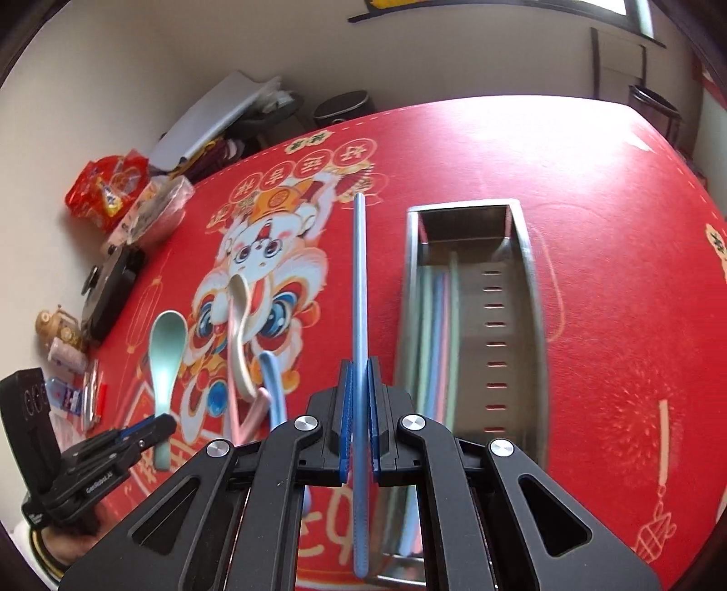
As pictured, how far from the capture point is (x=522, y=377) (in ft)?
0.559

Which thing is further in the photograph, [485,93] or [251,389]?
[485,93]

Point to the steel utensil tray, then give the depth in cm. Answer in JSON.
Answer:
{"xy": [522, 345], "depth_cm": 18.1}

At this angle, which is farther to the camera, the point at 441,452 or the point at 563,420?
the point at 563,420

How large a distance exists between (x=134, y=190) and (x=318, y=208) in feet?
2.219

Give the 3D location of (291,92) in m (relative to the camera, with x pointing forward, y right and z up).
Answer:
(0.846, -0.259, 0.813)

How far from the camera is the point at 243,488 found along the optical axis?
6.1cm

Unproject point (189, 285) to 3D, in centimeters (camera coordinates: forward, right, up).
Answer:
(37.7, -26.0, 2.5)

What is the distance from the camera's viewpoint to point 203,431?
0.242 meters

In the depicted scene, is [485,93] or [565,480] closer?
[565,480]

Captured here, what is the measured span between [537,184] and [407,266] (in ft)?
0.646

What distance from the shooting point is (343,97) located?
923 mm

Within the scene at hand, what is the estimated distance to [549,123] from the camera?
0.288m

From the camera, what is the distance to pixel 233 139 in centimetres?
81.4

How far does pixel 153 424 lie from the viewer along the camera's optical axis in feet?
0.542

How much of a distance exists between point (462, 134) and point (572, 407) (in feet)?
1.187

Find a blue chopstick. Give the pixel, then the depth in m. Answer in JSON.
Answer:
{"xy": [359, 282], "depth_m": 0.137}

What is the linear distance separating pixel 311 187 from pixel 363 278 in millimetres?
292

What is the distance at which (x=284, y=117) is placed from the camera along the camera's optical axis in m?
0.857
